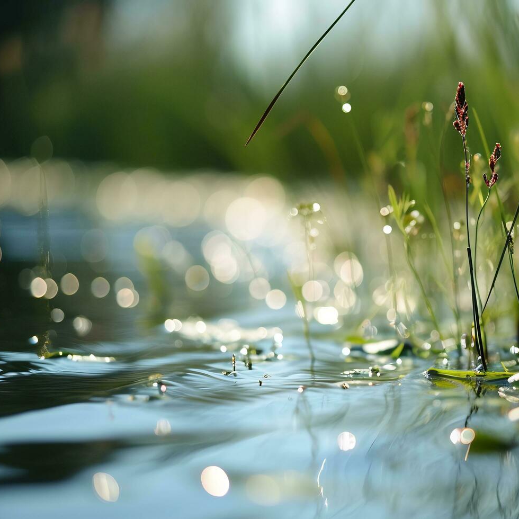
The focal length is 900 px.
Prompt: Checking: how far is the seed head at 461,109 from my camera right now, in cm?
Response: 80.5 cm

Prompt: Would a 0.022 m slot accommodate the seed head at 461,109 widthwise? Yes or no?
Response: yes

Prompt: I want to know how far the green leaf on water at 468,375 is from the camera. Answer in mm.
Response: 847 mm

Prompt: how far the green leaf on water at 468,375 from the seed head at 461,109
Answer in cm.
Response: 24.7 cm

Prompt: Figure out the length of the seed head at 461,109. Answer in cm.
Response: 4.8 cm

